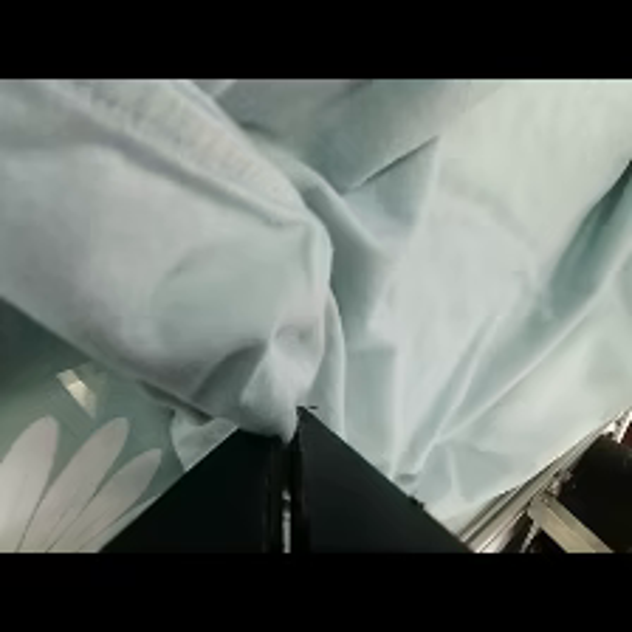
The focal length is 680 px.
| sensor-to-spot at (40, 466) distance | 6.5 inches |
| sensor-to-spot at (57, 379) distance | 6.2 inches |
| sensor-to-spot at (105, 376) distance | 6.6 inches |
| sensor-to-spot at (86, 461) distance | 6.9 inches |
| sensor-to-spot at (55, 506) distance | 6.8 inches |
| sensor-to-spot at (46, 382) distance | 6.1 inches |
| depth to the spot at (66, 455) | 6.7 inches |
